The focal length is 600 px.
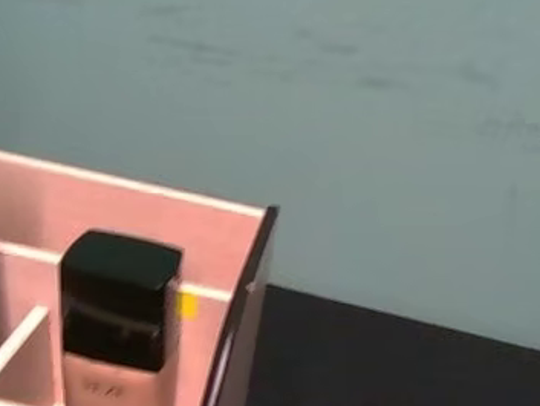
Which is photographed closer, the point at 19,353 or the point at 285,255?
the point at 19,353

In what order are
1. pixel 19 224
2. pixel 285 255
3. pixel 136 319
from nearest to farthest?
pixel 136 319 < pixel 19 224 < pixel 285 255

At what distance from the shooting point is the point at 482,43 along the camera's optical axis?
14.76 inches

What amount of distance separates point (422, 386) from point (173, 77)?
26.8 cm

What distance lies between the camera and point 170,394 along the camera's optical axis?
0.25 m

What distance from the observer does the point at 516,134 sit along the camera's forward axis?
1.291 ft

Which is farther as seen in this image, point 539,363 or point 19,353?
point 539,363

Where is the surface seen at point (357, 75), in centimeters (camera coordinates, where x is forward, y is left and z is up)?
(40.1, -5.8, 8.3)

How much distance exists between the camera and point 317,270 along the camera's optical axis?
18.56 inches

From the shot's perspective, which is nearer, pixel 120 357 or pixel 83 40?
pixel 120 357

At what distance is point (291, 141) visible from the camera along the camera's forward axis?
43.0cm

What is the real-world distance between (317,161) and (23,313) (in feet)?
0.77

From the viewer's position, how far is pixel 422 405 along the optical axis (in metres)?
0.37

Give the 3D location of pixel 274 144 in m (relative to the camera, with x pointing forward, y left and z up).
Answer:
(0.434, -0.004, 0.040)

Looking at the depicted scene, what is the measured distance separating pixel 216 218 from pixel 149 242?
0.06 m

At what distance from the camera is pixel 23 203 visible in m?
0.30

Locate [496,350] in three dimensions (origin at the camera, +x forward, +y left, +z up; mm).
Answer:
(428, -169, -109)

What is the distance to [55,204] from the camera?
29.5 centimetres

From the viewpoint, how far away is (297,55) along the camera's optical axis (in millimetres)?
405

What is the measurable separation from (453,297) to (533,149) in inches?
5.14

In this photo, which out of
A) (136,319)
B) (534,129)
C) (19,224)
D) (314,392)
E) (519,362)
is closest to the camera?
(136,319)

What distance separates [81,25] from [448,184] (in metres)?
0.27

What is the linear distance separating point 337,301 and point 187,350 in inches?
8.77
